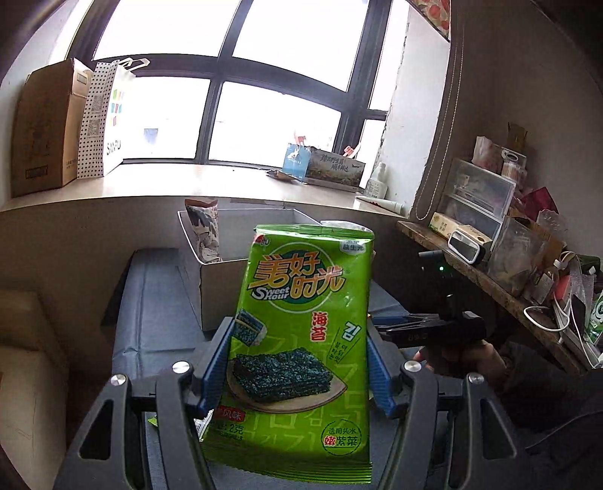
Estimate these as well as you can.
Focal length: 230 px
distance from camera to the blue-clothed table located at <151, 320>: 31 centimeters
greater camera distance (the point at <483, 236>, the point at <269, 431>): the point at <483, 236>
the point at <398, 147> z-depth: 85 centimeters
